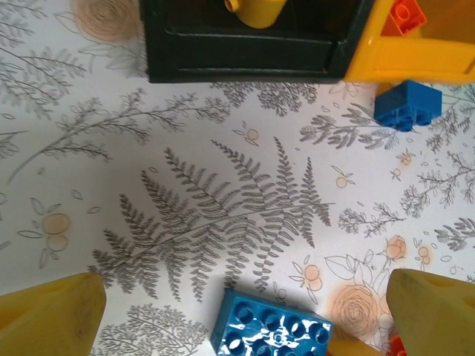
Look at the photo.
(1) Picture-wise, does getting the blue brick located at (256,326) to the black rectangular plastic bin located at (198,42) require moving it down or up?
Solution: up
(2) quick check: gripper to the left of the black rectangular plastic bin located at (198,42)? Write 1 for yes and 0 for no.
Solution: 0
